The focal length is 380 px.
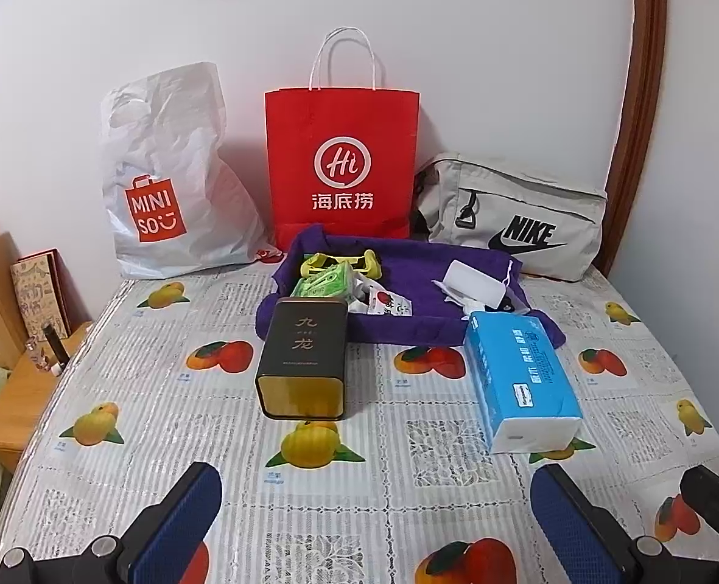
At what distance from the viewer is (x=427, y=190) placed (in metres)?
0.638

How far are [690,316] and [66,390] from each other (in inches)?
40.59

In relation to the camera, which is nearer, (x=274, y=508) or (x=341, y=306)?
(x=274, y=508)

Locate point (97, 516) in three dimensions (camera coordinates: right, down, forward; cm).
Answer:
(-24.6, 18.8, 23.2)

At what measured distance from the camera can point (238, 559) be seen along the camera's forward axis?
8.77 inches

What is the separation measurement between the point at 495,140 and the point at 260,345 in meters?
0.583

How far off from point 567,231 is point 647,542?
0.627 m

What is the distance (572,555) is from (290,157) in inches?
22.79

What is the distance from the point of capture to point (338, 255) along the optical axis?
0.605m

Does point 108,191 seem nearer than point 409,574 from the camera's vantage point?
No

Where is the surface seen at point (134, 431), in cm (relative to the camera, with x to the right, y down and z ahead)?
(-23.8, 13.3, 32.0)

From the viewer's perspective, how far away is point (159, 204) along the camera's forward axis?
469mm

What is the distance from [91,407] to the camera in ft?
1.107

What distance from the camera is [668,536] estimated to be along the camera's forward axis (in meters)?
0.210

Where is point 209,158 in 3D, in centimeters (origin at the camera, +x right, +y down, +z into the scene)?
(-20.6, -19.2, 46.7)

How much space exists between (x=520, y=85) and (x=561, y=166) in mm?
203

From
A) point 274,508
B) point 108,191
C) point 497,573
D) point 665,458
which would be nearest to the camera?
point 497,573

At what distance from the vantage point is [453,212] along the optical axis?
604mm

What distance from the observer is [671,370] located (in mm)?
422

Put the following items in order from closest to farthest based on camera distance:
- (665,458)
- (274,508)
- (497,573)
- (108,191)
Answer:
(497,573), (274,508), (665,458), (108,191)

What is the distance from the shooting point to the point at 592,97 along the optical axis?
612 mm

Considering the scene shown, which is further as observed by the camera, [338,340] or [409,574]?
[338,340]

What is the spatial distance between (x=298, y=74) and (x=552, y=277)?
58.2 cm
